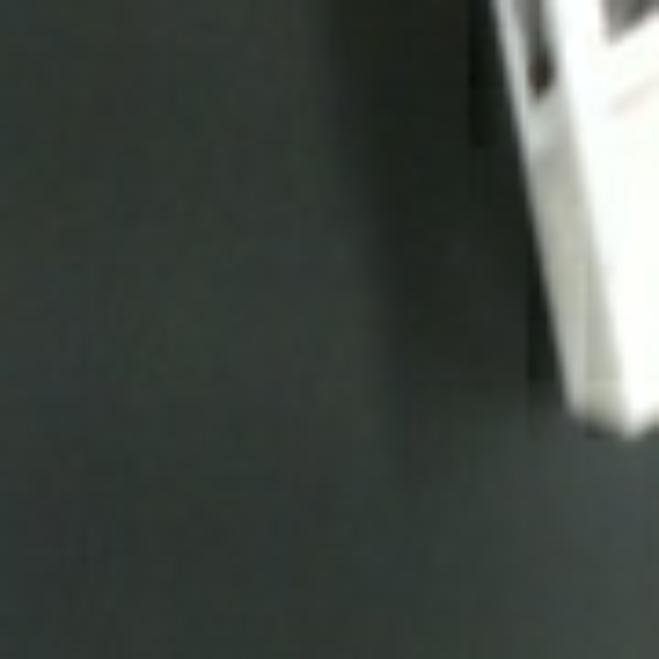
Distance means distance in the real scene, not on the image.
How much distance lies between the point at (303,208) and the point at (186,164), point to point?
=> 1.5 centimetres
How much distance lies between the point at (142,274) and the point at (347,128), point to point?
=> 2.7 centimetres
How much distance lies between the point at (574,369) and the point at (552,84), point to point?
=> 2.4 centimetres
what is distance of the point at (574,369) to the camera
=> 13.5 centimetres
